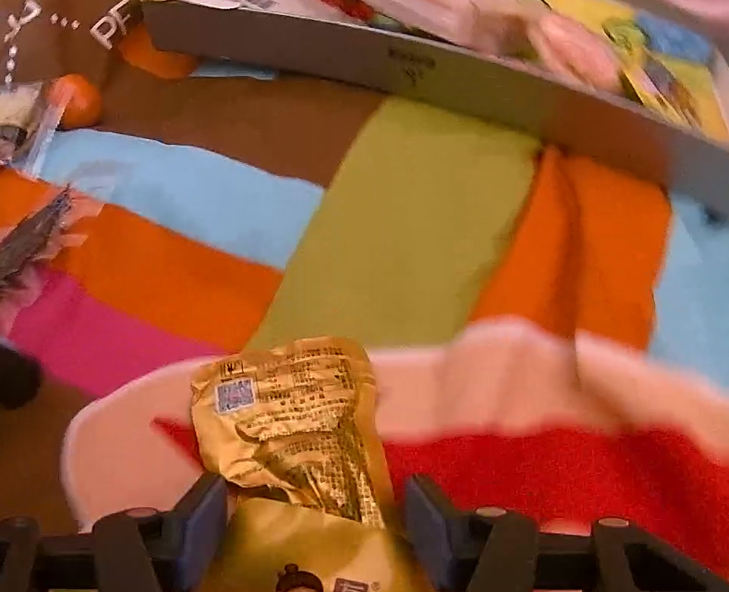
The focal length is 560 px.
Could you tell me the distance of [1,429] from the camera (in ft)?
0.489

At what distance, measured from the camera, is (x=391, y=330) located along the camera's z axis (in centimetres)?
20.3

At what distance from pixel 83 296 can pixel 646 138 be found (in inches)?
9.59

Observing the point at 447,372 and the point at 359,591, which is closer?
the point at 359,591

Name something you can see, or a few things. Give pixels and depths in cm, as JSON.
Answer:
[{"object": "grey box", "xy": [460, 70], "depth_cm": 23.6}, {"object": "crinkled gold snack packet", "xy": [300, 435], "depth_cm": 14.1}]

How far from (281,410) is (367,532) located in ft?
0.136

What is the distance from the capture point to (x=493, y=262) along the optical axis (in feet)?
0.694

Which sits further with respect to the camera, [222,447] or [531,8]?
[531,8]

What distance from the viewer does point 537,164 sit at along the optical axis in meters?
0.238

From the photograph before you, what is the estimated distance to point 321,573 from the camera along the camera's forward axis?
117mm

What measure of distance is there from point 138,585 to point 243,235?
0.171 meters

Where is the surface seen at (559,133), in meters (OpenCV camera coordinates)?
(0.089, -0.075, 0.237)

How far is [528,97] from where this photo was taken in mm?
231

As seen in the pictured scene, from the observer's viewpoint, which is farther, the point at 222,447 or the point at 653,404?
the point at 653,404

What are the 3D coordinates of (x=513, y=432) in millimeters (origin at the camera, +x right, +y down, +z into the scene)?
(49, 44, 175)

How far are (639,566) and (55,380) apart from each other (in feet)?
0.605

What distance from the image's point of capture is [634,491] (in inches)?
5.77

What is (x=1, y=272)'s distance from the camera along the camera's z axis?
0.185 meters
